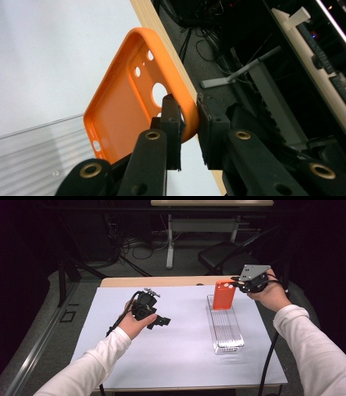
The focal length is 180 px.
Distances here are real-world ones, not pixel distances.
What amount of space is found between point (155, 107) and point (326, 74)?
1.32 metres

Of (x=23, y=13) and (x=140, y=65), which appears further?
(x=23, y=13)

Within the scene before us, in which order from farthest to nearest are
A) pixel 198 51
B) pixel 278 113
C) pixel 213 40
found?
pixel 213 40
pixel 198 51
pixel 278 113

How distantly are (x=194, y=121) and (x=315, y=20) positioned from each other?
1.52 metres

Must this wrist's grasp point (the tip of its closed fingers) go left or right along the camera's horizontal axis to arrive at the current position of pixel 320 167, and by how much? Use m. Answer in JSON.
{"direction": "right", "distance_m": 0.037}

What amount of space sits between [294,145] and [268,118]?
499mm

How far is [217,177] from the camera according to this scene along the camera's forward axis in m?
0.40

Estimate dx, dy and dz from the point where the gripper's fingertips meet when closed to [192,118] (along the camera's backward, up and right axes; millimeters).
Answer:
(26, -2, 1)

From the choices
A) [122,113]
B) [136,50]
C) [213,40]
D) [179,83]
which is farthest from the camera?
[213,40]

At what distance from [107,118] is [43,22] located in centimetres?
26.3

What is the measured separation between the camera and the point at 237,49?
6.152ft

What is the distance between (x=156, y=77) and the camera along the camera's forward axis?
101 millimetres

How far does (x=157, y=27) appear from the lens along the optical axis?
515mm

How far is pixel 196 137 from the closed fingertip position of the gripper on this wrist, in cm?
30.1

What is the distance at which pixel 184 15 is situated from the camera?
1.65 metres

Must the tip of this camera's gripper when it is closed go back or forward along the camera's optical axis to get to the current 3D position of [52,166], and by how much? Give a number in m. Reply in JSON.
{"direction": "forward", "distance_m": 0.124}

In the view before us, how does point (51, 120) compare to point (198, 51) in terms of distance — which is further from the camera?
point (198, 51)

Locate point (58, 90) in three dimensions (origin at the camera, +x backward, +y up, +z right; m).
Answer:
(-0.280, 0.013, -0.182)

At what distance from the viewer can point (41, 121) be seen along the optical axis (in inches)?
9.88

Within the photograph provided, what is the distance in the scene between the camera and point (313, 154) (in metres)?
1.28

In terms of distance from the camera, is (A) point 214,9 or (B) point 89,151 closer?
(B) point 89,151

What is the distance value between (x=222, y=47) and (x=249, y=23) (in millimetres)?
309

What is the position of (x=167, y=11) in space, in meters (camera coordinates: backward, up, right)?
(-1.674, 0.828, -0.051)

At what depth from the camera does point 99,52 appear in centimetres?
35.0

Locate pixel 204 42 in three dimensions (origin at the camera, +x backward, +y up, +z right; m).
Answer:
(-1.830, 0.582, 0.332)

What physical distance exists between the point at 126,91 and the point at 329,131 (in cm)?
174.5

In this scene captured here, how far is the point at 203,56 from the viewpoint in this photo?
5.632 feet
